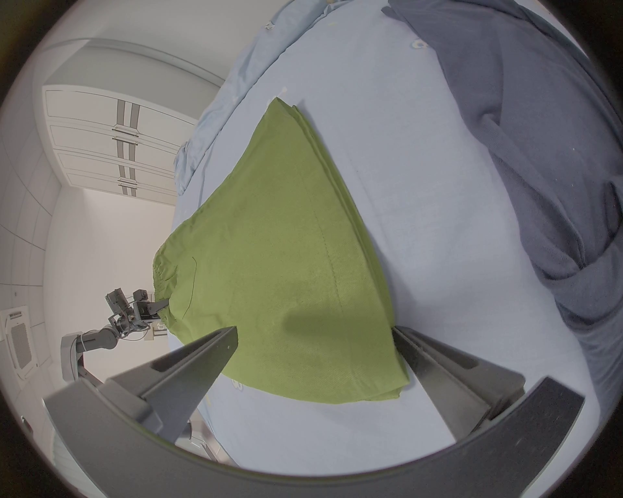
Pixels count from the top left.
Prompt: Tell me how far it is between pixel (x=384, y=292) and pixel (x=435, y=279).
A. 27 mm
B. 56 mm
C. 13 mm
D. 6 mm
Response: A

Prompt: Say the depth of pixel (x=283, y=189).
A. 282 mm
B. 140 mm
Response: B

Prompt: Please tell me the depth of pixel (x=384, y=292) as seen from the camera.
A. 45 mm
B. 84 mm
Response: B

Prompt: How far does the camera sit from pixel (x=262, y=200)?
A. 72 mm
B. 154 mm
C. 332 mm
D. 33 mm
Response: B

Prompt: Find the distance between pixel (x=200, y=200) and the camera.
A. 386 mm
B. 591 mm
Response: A

